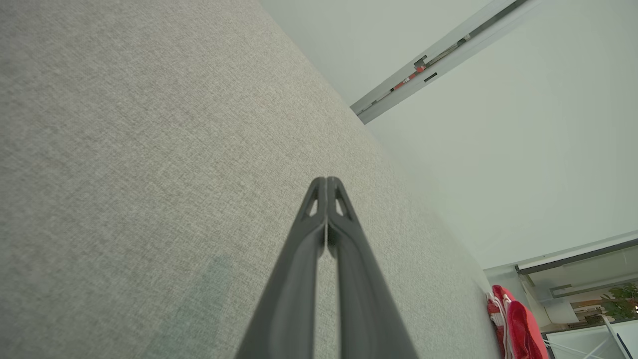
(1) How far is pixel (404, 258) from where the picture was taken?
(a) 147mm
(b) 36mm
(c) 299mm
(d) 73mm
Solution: c
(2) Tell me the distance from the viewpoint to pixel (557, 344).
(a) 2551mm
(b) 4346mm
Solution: a
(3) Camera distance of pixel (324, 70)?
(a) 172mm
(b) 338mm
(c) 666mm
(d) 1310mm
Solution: c
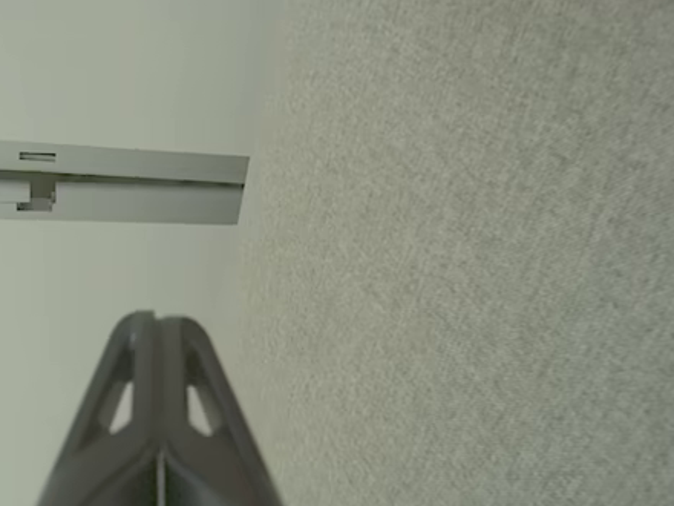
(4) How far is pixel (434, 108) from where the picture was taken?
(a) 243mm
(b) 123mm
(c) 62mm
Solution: a
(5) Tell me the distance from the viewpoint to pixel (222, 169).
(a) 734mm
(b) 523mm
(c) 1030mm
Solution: a
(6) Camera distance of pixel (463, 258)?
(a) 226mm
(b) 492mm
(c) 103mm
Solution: a
